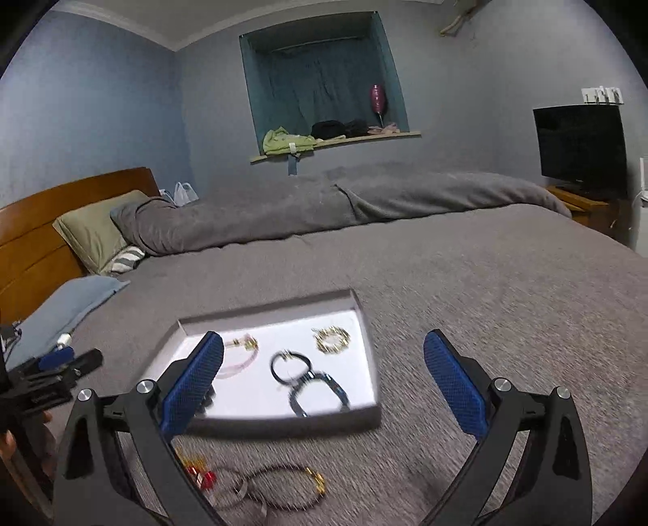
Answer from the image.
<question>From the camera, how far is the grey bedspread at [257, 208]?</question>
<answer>855 mm.</answer>
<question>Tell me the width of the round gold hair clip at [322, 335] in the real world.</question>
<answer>42 mm.</answer>
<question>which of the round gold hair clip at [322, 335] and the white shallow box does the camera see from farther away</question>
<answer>The round gold hair clip.</answer>
